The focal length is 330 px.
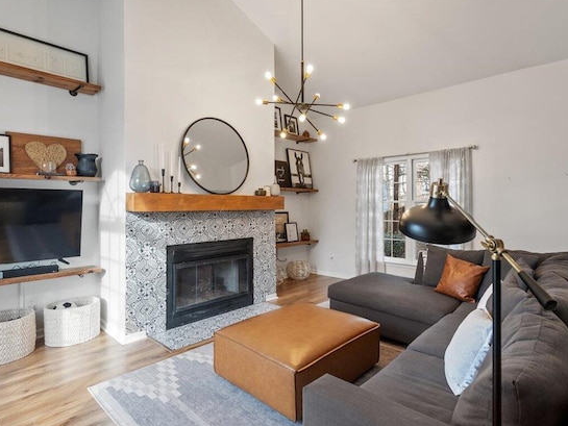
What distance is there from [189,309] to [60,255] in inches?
53.0

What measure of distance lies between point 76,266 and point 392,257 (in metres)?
4.30

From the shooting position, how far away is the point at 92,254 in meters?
3.56

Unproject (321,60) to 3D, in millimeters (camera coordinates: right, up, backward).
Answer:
(536, 2150, -4631)

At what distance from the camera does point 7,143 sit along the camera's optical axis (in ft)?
9.96

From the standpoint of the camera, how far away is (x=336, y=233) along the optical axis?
5.89 metres

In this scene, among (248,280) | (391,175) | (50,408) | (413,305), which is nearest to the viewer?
(50,408)

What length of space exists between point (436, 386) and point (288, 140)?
16.0 ft

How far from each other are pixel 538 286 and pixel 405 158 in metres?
4.65

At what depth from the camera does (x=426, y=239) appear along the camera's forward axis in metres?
0.97

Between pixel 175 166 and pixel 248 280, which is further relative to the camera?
pixel 248 280

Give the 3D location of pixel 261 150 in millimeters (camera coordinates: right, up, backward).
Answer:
(-305, 845, -4448)

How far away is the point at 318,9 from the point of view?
12.7ft

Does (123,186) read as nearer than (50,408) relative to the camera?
No

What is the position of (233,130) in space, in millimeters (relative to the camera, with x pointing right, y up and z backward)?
(-614, 1018, -4085)

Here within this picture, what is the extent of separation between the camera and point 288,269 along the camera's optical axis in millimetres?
5698

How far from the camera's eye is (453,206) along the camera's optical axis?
3.42 ft

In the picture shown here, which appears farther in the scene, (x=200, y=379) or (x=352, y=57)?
(x=352, y=57)

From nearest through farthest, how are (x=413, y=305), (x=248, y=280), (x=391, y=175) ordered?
(x=413, y=305), (x=248, y=280), (x=391, y=175)

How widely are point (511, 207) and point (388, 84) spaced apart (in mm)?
2393

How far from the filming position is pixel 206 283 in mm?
3895

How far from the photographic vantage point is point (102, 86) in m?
3.47

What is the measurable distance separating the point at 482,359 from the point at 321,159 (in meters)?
5.00
